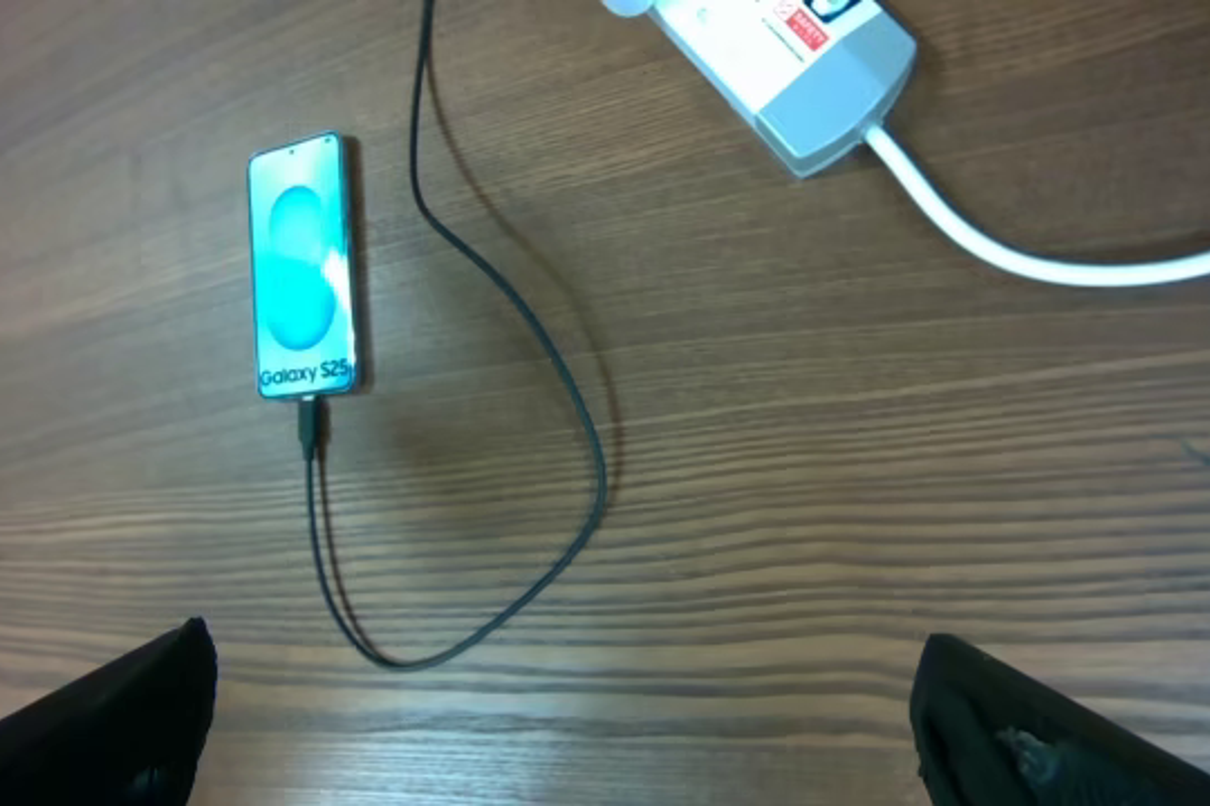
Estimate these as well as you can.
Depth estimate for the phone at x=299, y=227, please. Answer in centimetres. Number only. 41.2
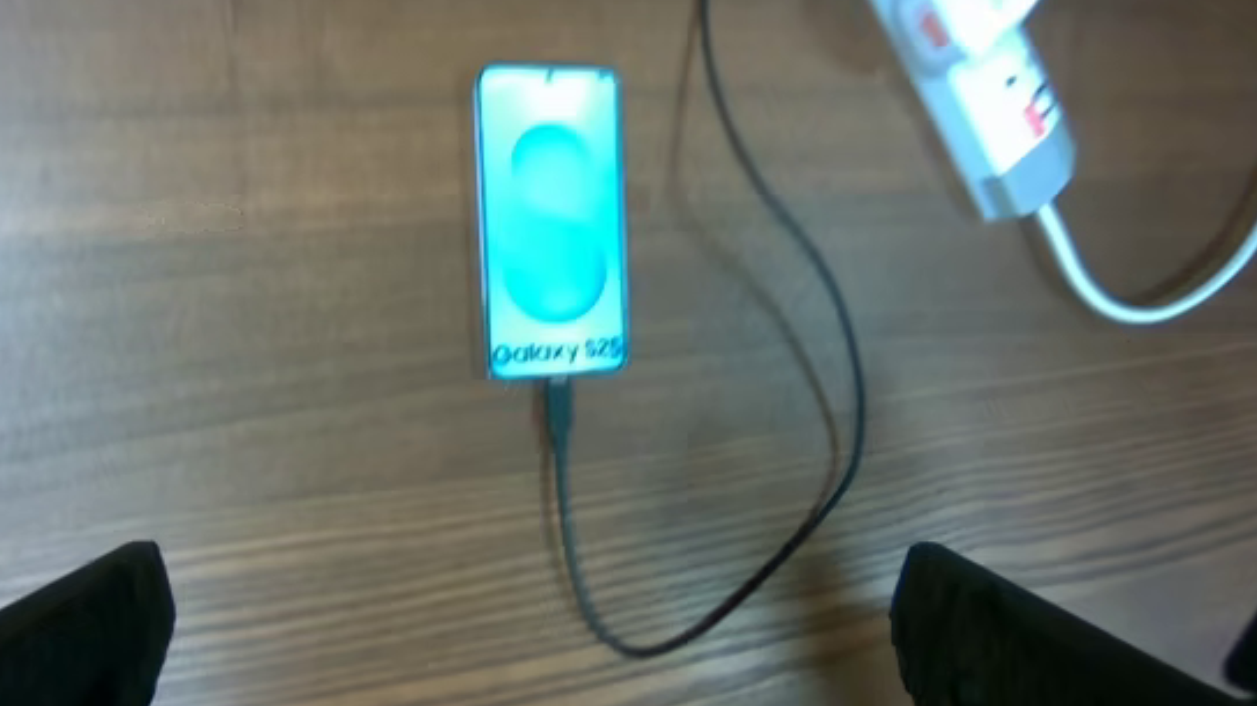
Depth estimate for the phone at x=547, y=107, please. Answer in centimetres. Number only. 35.3
